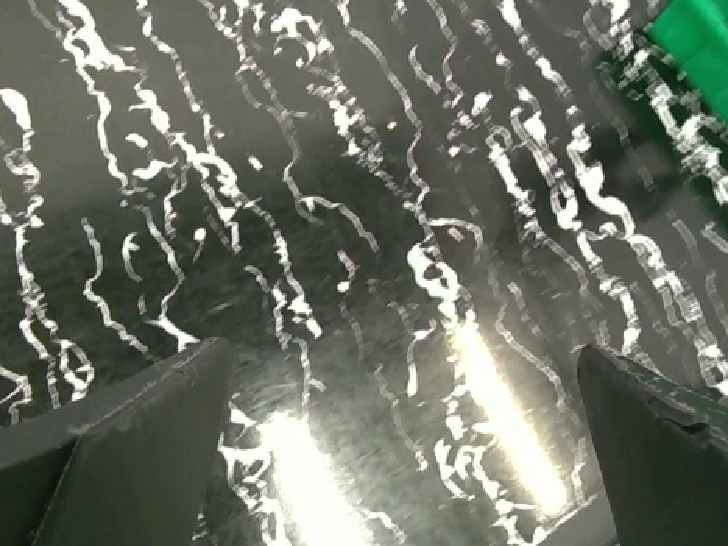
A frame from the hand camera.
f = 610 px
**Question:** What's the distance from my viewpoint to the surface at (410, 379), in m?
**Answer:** Somewhere near 0.38m.

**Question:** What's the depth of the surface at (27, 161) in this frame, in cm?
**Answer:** About 35cm from the camera.

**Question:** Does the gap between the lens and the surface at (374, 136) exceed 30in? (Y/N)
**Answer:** N.

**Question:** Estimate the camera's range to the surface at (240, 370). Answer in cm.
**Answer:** About 35cm.

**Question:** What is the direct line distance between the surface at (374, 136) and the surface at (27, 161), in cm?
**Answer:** Just about 21cm.

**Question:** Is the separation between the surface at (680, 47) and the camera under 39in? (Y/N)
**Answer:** Y.

